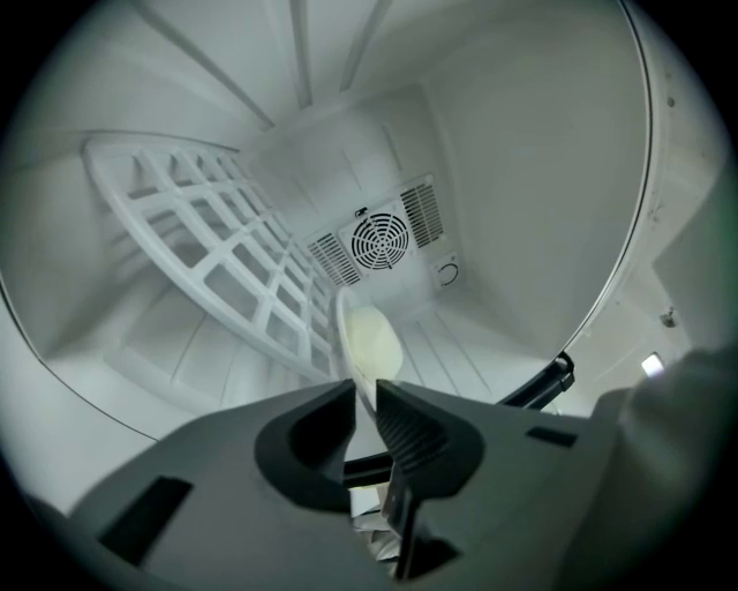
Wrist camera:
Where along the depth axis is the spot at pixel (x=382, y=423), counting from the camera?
99mm.

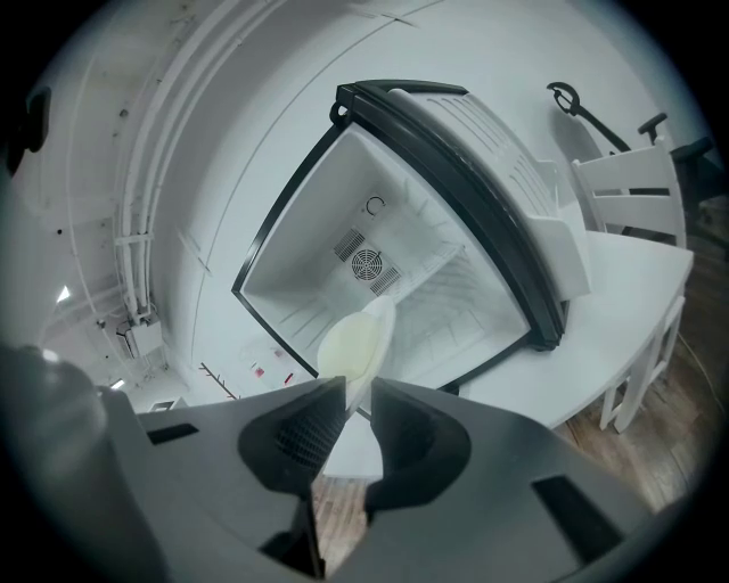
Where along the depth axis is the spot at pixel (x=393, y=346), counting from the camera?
507mm.

